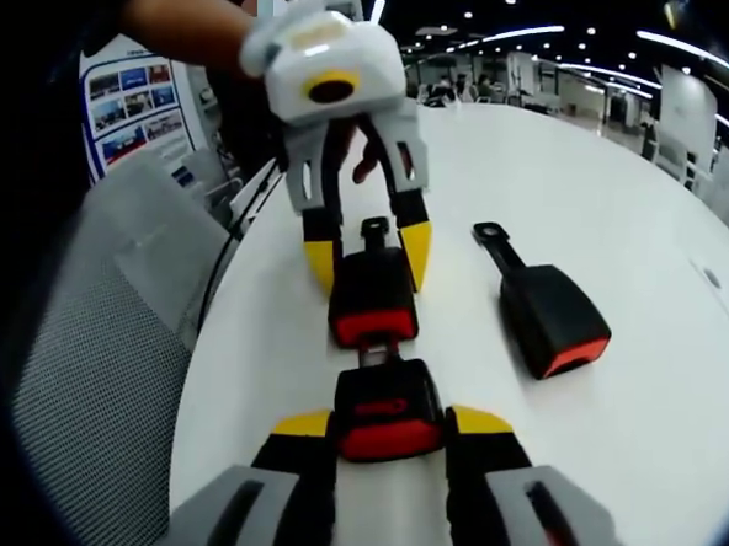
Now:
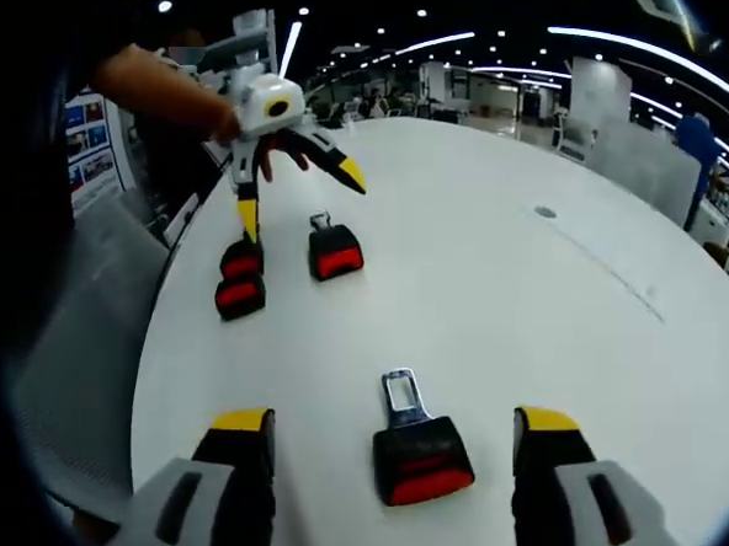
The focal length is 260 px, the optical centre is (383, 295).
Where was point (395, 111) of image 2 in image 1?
[485, 99]
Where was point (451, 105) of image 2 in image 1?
[541, 99]
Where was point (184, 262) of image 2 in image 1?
[252, 262]
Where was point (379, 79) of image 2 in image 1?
[466, 65]
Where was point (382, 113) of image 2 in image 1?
[471, 100]
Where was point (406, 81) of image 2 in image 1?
[493, 70]
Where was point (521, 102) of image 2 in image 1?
[608, 106]
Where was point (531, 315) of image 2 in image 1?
out of view
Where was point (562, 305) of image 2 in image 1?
out of view
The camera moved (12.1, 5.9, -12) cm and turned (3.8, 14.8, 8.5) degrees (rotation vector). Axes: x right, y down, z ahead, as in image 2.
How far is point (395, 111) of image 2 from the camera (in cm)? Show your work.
In image 1: (485, 99)
Lens distortion: too large to triangulate
Estimated depth: about 461.0 cm
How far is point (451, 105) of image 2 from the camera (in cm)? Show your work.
In image 1: (541, 99)
Lens distortion: too large to triangulate
Estimated depth: about 457.4 cm
